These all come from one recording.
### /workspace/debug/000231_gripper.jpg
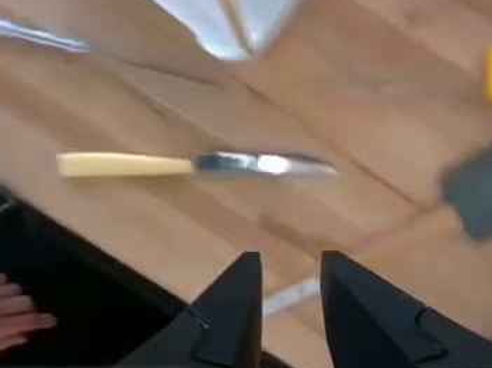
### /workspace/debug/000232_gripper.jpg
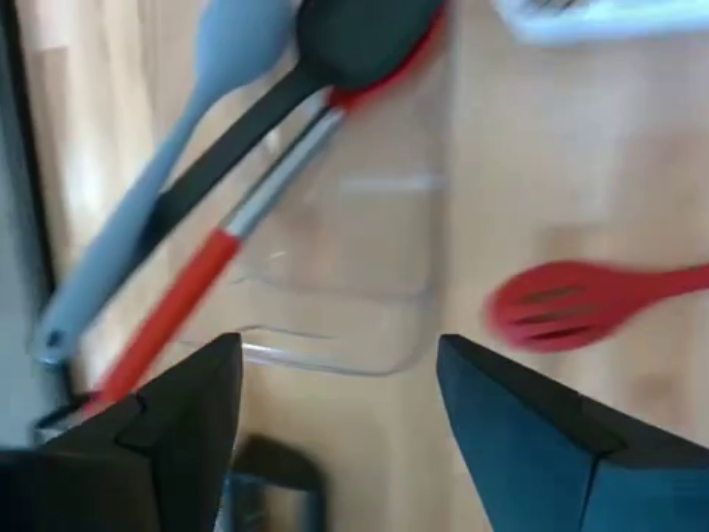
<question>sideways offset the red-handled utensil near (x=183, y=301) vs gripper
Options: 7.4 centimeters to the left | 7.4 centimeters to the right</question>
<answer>7.4 centimeters to the left</answer>
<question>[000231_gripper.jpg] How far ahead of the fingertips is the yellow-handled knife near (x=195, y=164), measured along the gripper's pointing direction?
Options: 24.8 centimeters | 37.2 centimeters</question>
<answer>24.8 centimeters</answer>
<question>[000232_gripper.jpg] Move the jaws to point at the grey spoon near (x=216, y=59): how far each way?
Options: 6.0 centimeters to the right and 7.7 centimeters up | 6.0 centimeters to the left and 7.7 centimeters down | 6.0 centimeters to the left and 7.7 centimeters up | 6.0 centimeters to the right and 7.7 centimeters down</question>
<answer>6.0 centimeters to the left and 7.7 centimeters up</answer>
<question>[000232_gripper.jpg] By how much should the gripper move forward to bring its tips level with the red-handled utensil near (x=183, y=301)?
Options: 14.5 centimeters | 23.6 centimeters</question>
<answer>14.5 centimeters</answer>
